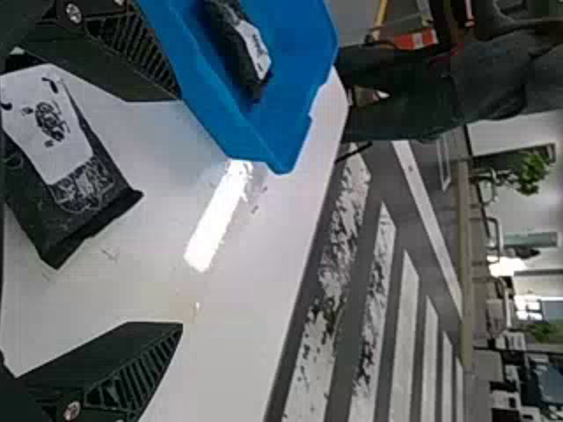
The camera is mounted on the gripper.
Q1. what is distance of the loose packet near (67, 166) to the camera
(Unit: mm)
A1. The camera is 268 mm from the loose packet near (67, 166).

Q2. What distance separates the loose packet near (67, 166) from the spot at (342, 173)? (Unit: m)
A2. They're about 2.480 m apart.

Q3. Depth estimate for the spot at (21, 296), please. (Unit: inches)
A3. 10.6 in.

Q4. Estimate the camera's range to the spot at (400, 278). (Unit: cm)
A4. 349.7 cm, roughly.

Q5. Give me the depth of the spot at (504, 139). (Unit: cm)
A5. I'd say 839.9 cm.

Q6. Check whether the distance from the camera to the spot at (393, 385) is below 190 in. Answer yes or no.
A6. yes

